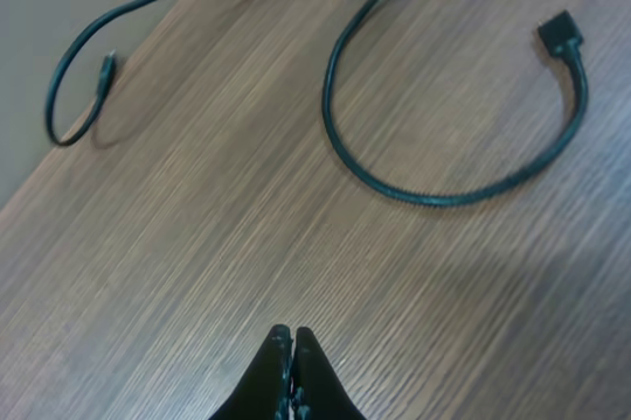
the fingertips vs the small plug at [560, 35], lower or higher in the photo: lower
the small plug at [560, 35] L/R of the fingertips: right
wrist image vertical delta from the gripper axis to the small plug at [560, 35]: up: 6.8 cm
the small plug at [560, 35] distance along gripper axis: 15.1 cm
